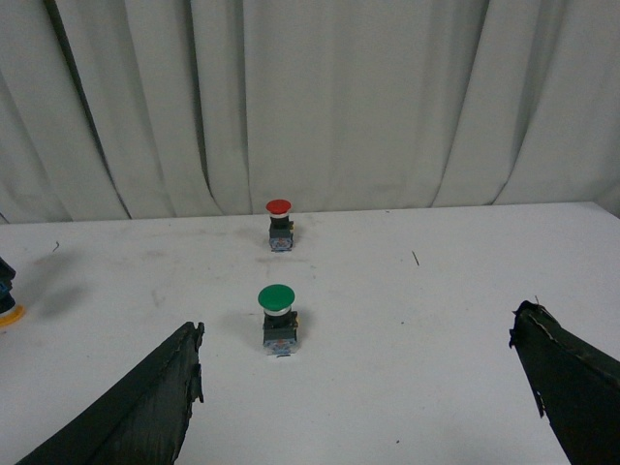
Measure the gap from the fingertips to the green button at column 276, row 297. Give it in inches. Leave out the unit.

12.1

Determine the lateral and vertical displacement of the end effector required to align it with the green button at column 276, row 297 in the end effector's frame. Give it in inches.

1.7 left, 7.3 down

